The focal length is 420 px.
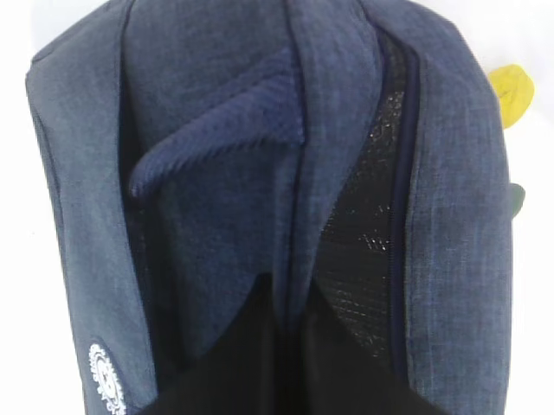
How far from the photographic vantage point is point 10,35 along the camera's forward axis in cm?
20.5

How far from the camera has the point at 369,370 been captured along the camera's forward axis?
7.3cm

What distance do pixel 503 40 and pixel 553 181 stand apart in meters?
0.112

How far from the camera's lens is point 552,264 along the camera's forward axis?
0.328m

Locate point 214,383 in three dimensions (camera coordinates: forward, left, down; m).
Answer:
(0.069, 0.010, 0.030)

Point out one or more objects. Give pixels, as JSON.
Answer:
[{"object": "lemon", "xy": [510, 92]}]

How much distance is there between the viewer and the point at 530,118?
0.313 meters

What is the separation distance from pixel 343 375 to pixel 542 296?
324mm

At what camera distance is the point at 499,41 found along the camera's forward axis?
30.7 cm

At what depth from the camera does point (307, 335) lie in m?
0.085

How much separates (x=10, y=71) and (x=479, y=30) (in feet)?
0.961

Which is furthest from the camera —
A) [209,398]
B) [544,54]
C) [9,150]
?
[544,54]

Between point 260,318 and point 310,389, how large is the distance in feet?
0.081

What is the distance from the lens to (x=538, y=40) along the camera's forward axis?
1.053 feet

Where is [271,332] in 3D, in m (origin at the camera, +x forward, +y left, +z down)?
(0.087, 0.001, 0.028)

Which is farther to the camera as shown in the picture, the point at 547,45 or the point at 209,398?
the point at 547,45

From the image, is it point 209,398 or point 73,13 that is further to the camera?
point 73,13

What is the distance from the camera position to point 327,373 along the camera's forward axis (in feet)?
0.237
